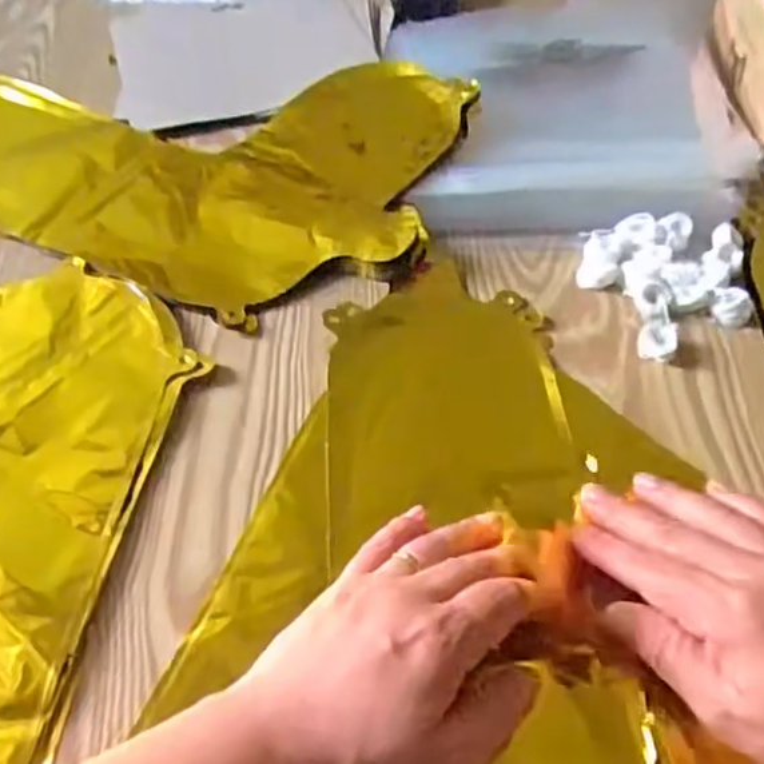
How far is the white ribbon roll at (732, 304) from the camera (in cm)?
45.3
